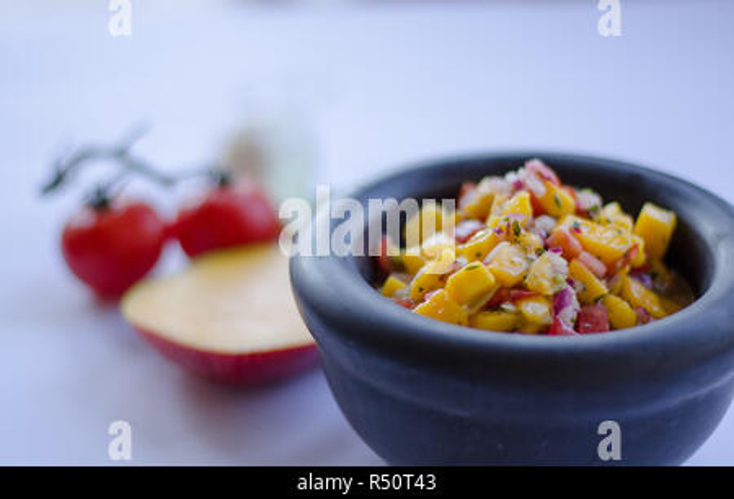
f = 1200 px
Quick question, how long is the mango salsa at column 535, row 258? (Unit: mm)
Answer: Maybe 84 millimeters.
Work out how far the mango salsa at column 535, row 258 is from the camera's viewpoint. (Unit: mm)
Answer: 319 millimeters.
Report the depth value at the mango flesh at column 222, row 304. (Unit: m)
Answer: About 0.403 meters from the camera.
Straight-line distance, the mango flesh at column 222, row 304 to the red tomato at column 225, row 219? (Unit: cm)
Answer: Just about 6.3 centimeters.
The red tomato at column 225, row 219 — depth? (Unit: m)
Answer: 0.458 meters or so.
